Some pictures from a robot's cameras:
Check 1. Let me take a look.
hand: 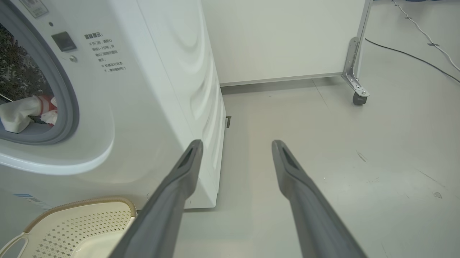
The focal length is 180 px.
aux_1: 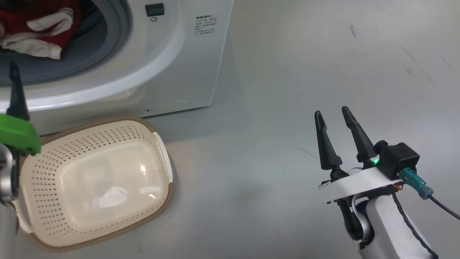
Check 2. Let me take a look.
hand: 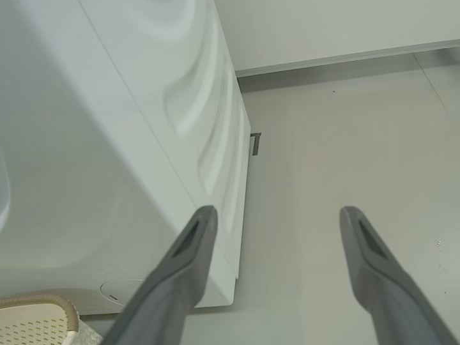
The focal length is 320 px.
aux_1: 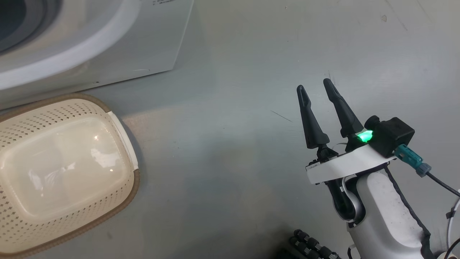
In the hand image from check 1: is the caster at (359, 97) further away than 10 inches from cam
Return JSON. {"result": true}
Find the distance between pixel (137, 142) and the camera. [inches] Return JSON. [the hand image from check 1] {"result_in": 11.6}
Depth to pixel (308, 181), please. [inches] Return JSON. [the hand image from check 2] {"result_in": 23.9}
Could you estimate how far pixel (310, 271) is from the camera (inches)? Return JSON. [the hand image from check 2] {"result_in": 18.5}
